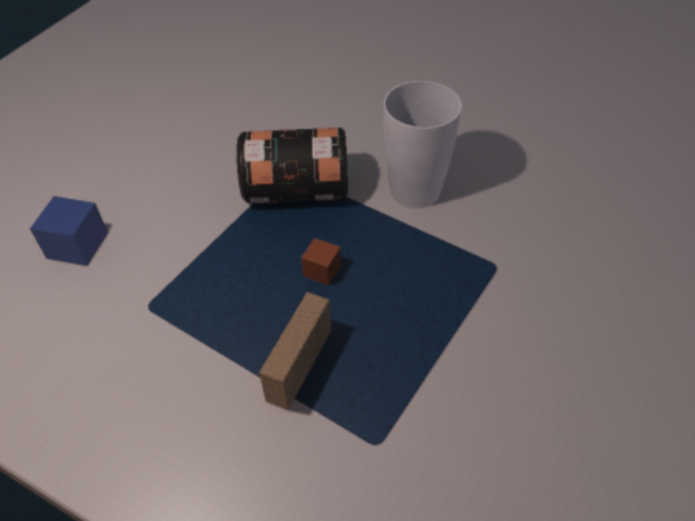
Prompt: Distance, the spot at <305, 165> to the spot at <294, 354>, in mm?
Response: 212

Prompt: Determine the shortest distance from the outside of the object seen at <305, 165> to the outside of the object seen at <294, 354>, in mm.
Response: 139

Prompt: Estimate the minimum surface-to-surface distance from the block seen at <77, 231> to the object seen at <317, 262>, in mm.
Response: 213

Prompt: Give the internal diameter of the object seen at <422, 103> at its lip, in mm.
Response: 71

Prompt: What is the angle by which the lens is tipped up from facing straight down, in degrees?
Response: 40

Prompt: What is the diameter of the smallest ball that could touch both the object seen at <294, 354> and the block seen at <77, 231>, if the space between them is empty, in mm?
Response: 234

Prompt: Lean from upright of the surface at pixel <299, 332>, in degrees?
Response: 89

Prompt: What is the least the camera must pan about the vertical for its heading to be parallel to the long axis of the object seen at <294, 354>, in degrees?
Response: 25

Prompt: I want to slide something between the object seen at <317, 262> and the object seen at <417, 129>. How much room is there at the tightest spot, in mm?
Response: 100

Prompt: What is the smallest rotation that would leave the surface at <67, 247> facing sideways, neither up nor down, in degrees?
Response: 0

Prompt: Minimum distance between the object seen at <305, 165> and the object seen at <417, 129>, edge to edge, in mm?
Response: 38

